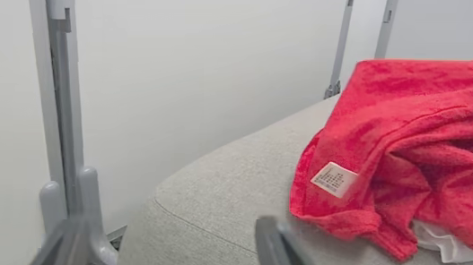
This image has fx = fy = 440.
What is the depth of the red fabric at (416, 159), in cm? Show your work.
True size ≈ 17.4 cm
Edge pixels: (374, 243), (467, 61)
Size in pixels = √((467 − 374)² + (243 − 61)²) = 204 px
Distance from the camera = focal length × true size / size in pixels = 440 × 17.4 / 204 = 37.5 cm
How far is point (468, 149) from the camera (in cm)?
34.4
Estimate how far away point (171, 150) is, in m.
0.94
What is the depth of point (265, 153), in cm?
54.0
